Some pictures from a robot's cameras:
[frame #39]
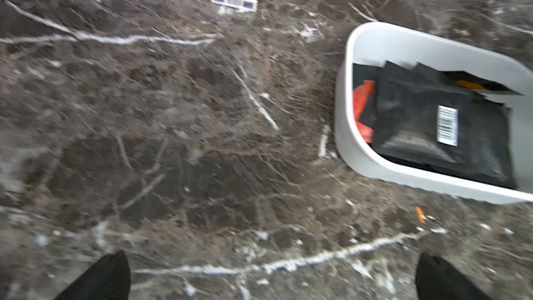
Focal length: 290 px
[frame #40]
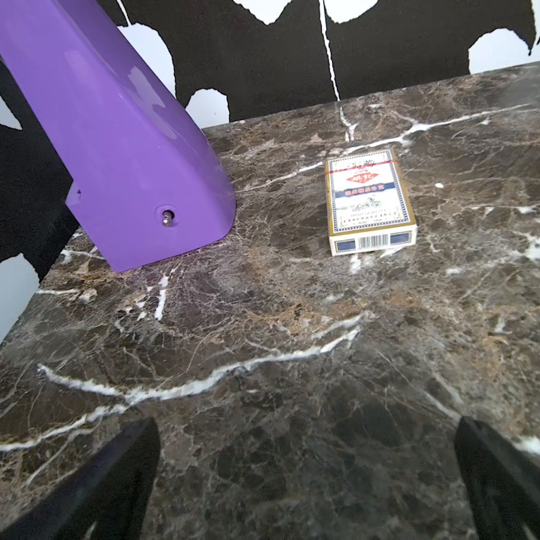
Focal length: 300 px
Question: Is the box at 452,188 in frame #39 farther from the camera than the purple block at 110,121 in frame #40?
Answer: Yes.

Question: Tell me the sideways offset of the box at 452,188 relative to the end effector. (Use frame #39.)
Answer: 16.6 cm right.

